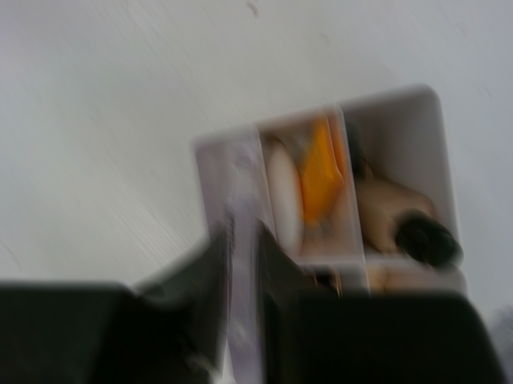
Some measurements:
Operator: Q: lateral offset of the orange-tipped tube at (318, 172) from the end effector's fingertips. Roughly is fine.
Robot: right 4 cm
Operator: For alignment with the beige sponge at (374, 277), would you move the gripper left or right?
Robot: right
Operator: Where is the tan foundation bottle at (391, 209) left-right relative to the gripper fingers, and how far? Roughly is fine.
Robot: right 8 cm
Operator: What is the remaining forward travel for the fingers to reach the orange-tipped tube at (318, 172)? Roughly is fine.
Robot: 6 cm
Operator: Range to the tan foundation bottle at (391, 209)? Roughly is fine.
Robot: 18 cm
